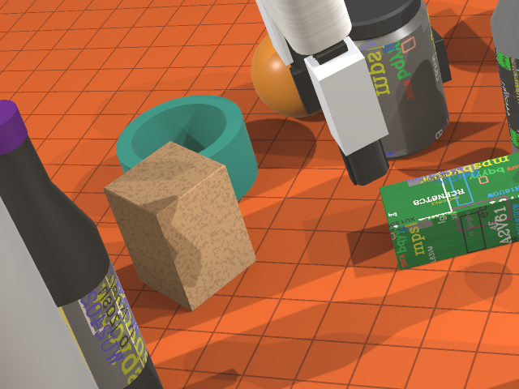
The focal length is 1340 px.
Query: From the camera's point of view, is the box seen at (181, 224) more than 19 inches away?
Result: Yep
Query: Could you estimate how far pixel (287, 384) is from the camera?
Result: 33.0 inches
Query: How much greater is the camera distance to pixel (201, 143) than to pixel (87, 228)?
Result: 11.8 inches
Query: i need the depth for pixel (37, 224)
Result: 29.4 inches
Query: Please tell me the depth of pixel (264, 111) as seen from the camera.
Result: 43.4 inches
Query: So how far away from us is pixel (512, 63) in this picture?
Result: 35.3 inches
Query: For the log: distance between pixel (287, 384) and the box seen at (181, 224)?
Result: 5.1 inches
